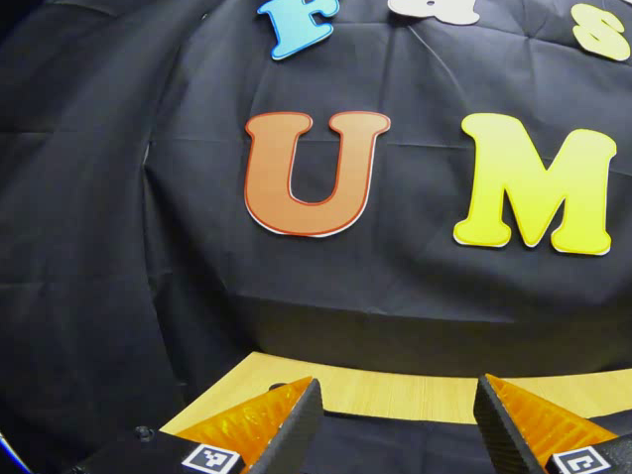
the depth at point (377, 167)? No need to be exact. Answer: Approx. 24 inches.
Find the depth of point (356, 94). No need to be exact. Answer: Approx. 25 inches.
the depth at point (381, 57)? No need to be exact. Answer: Approx. 24 inches.
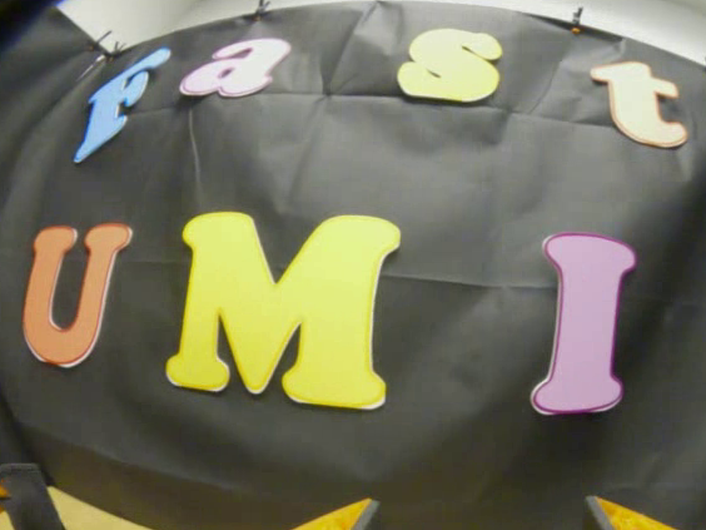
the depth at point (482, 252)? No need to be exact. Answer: Approx. 23 inches.
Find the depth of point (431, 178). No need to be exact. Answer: Approx. 25 inches.
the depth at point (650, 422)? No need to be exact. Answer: Approx. 18 inches.
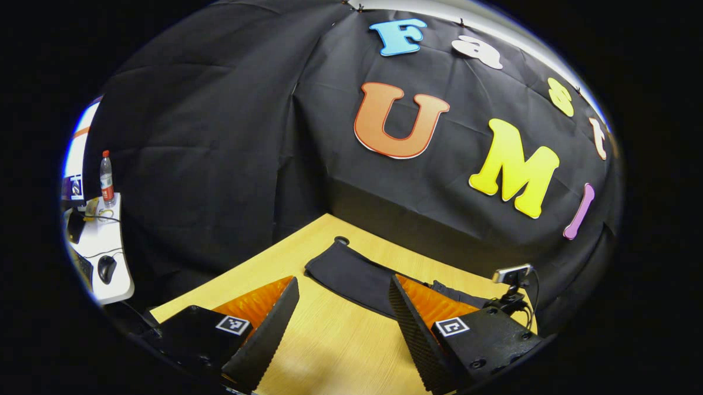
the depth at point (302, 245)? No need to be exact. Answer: Approx. 22 inches.
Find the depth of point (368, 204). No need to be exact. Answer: Approx. 28 inches.
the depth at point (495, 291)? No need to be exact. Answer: Approx. 20 inches.
